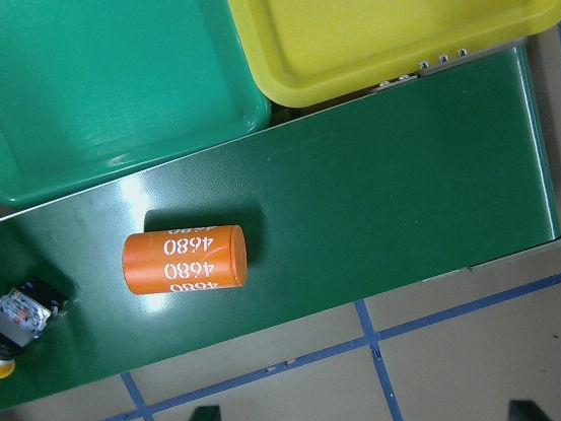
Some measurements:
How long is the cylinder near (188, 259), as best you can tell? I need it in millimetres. 90 millimetres.
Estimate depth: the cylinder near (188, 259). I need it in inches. 13.6 inches.
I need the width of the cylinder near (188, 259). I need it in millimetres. 46 millimetres.
